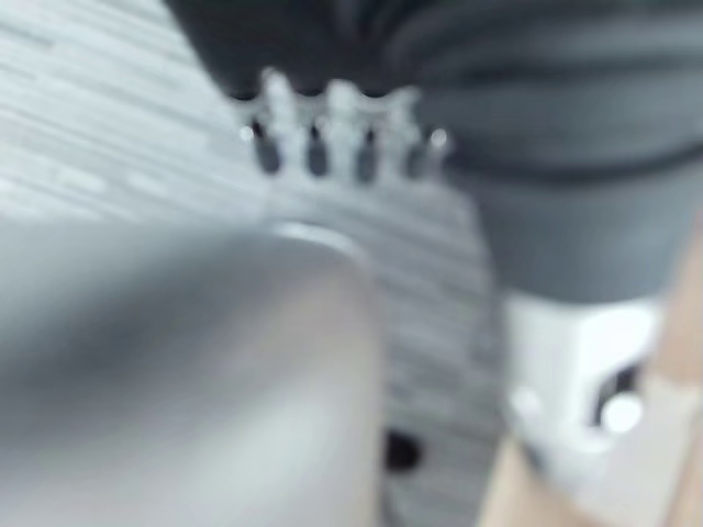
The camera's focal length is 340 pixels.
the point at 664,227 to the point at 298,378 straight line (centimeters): 10.5
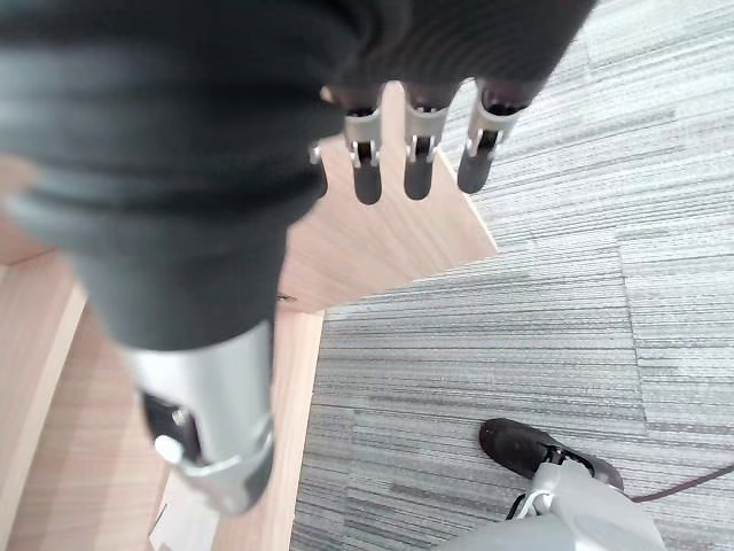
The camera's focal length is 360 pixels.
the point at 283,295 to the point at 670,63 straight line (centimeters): 76.0
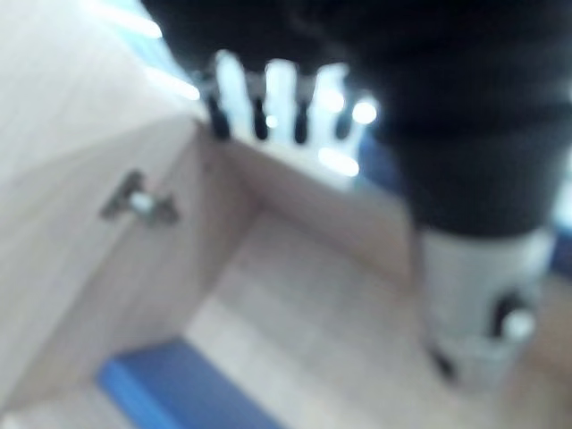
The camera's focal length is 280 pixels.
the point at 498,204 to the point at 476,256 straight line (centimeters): 2.1
